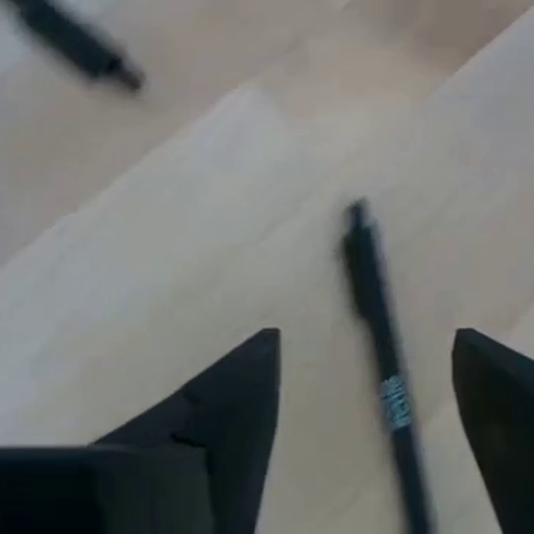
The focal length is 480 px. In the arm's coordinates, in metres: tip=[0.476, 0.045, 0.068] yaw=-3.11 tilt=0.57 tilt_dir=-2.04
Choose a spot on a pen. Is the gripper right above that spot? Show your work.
Pen: at (384, 358)
Going straight down, the gripper lands at: (296, 350)
Gap right in the picture ≈ 0.033 m
Gap up in the picture ≈ -0.003 m
Picture right, in the arm's axes = (cos(yaw), sin(yaw)) = (cos(-3.11), sin(-3.11)) = (-1.000, -0.032)
Picture up, in the arm's axes = (-sin(yaw), cos(yaw)) = (0.032, -1.000)
Move = gap right * picture right + gap up * picture up = 0.033 * (-1.000, -0.032) + (-0.003) * (0.032, -1.000) = (-0.033, 0.002) m
Goal = tip + move = (0.476, 0.045) + (-0.033, 0.002) = (0.443, 0.047) m
Length of the move = sqrt((-0.033)^2 + 0.002^2) = 0.033 m
Lined up (within 0.02 m)? 0.033 >= 0.02, so no
